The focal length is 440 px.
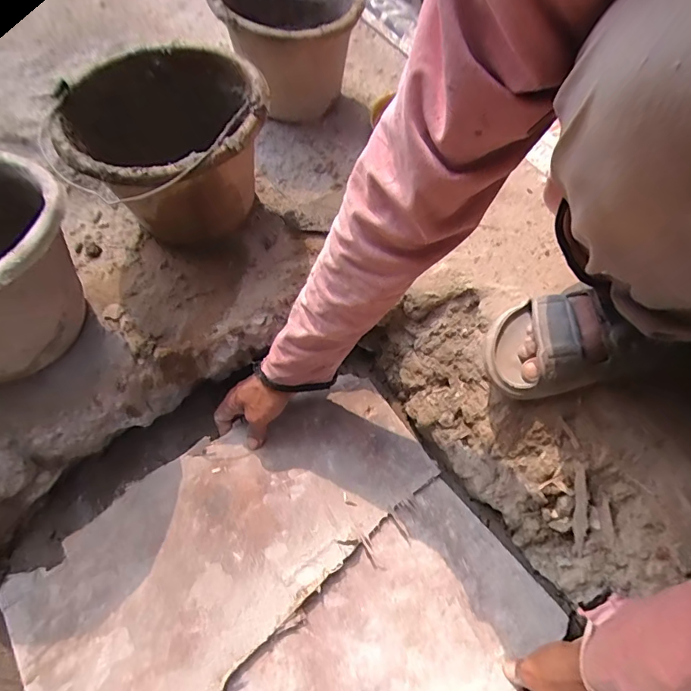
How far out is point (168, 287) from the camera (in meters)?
0.553

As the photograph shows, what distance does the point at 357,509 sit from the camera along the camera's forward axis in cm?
52.9

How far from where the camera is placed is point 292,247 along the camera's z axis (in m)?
0.588

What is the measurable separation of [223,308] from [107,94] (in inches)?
11.91

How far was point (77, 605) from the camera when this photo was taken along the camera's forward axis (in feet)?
1.572

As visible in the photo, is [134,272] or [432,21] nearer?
[432,21]

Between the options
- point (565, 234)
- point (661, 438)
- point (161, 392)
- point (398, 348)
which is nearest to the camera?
point (565, 234)

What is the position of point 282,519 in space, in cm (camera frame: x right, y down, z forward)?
(-7.4, 20.4, 52.0)

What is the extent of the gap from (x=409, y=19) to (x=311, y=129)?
382mm

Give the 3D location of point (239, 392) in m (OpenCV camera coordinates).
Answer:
(-0.125, 0.055, 0.521)

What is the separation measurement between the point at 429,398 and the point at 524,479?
148mm

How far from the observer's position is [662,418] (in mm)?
476

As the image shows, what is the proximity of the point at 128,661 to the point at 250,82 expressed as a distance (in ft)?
2.149

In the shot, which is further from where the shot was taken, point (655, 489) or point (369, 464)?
point (369, 464)

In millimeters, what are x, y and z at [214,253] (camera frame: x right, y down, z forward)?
(-173, -121, 582)

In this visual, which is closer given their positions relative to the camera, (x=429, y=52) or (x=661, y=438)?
(x=429, y=52)

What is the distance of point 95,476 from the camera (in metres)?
0.570

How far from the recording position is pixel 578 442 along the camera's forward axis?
482 mm

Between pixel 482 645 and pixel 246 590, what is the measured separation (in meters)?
0.258

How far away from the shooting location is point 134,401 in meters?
0.525

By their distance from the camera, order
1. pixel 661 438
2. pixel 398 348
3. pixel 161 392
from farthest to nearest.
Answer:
pixel 398 348
pixel 161 392
pixel 661 438

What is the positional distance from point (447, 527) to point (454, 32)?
1.605 ft

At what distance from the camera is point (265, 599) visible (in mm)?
477
